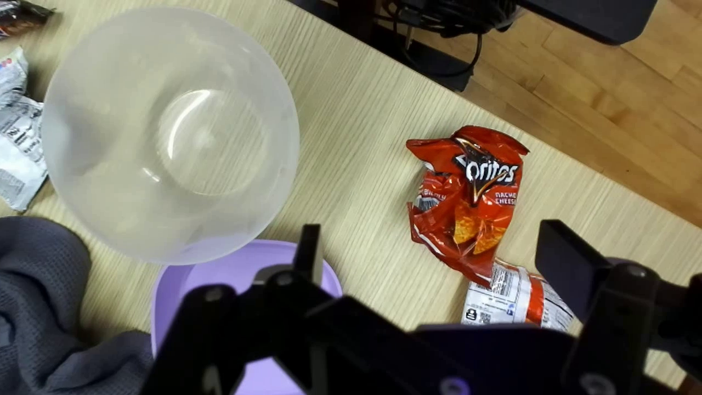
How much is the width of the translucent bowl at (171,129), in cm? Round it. 20
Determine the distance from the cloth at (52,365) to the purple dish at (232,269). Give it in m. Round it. 0.18
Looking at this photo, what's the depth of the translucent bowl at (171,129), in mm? 401
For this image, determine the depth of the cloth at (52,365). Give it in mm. 366
